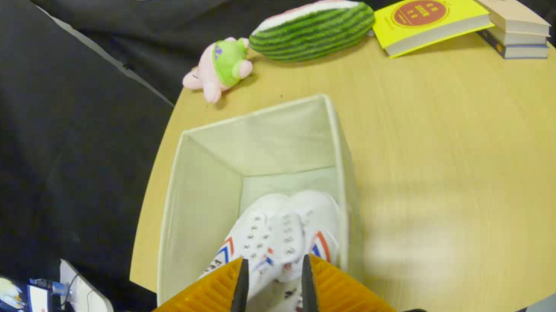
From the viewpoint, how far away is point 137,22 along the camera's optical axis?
59.1 cm

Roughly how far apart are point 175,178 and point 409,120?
374 mm

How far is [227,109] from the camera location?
0.607 metres

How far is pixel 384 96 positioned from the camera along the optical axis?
16.26 inches

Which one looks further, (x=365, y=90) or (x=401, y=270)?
(x=365, y=90)

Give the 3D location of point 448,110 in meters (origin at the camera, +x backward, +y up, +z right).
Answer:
(-0.337, 0.092, 0.294)

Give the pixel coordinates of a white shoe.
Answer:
[276,243]

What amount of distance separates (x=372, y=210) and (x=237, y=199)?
0.218m

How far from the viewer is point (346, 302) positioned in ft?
0.293

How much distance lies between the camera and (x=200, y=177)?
331mm

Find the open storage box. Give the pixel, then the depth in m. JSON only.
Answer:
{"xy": [197, 190], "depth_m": 0.323}

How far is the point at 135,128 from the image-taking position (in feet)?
2.994

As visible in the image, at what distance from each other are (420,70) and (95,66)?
1.055m

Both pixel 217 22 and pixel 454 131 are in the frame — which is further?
pixel 217 22

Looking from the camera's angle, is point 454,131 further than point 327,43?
No

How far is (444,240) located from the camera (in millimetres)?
248

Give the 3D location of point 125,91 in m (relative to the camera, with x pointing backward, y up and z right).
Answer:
(-0.836, 0.317, -0.635)

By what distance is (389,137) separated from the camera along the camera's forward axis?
0.368 metres

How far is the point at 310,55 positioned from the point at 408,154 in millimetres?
330
